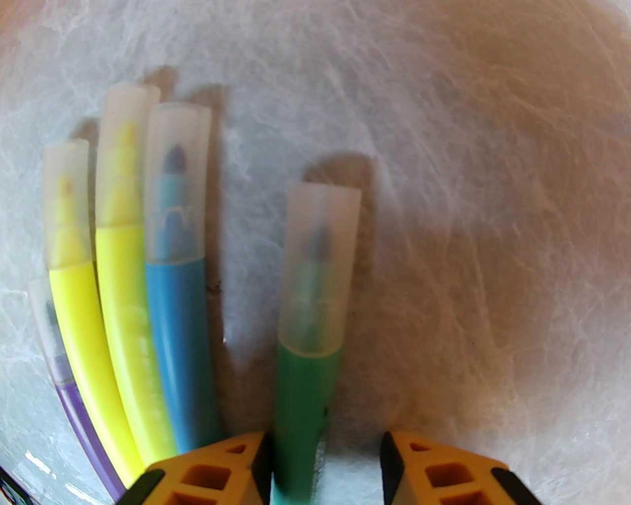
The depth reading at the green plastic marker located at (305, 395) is 7.3 cm.
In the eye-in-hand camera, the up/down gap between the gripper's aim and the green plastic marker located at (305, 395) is 2.6 cm up.
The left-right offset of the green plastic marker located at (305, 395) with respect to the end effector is 0.5 cm to the left.
